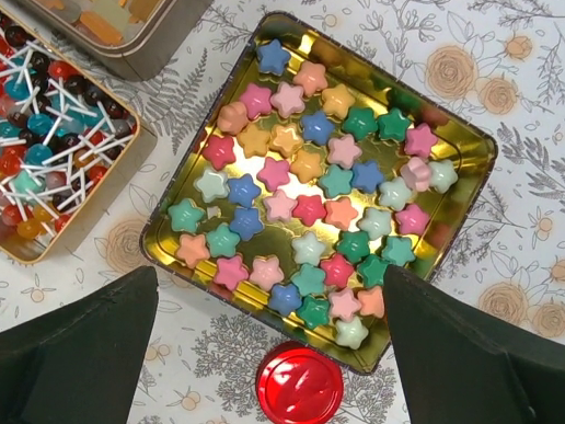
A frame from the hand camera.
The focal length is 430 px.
Operator: What's the depth to pixel (309,249), in centimetres? Digits only.
Robot: 30.0
Operator: distance from camera to pixel (21,299), in centimetres? Digits only.
Robot: 30.0
Operator: Can you tell how far pixel (302,182) is from the camera, in centimetres? Digits only.
Robot: 29.9
